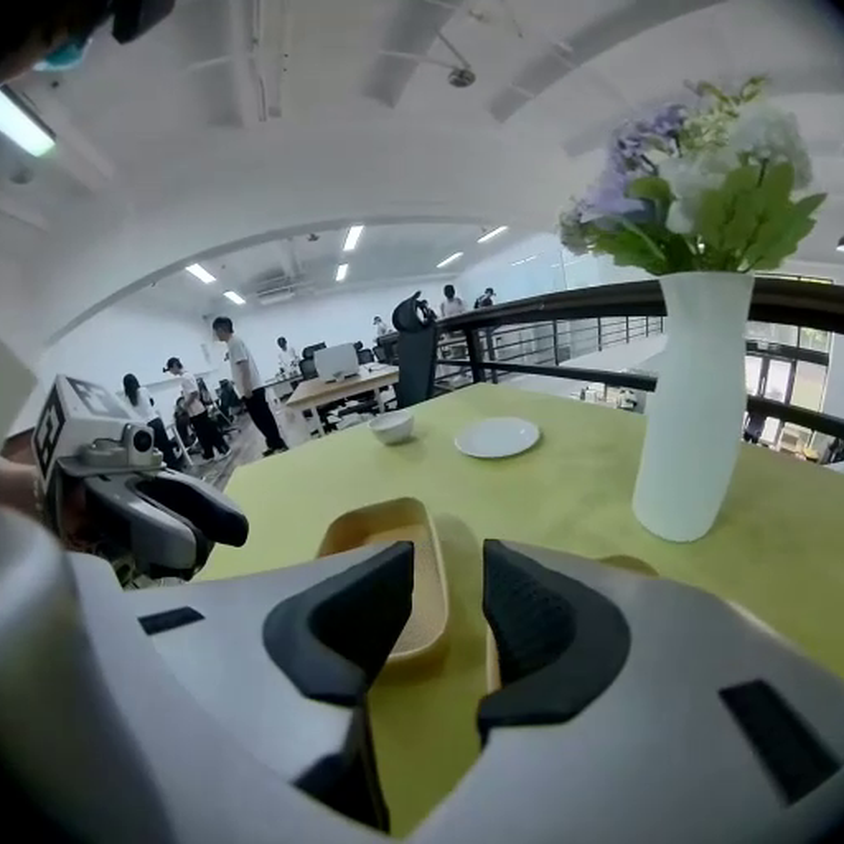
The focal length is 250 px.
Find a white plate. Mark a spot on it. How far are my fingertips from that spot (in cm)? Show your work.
Where the fingertips would meet: pixel (435, 534), depth ≈ 10.7 cm
White plate: pixel (495, 437), depth ≈ 44.7 cm
Forward = object depth - fingertip depth = 44.7 - 10.7 = 34.0 cm
Right of the fingertips ≈ 8.9 cm
Down from the fingertips ≈ -1.6 cm
Distance = √(forward² + right² + down²) = √(34.0² + 8.9² + (-1.6)²) = 35.2 cm
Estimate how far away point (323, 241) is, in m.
3.406
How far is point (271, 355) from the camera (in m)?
4.353
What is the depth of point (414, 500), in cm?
26.4
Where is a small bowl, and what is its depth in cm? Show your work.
Pixel: (393, 427)
Edge pixels: (372, 432), (413, 424)
Size in pixels = √((413 - 372)² + (432 - 424)²) = 42 px
Real size ≈ 8.3 cm
Depth = focal length · real size / size in pixels = 250 · 8.3 / 42 = 49.4 cm
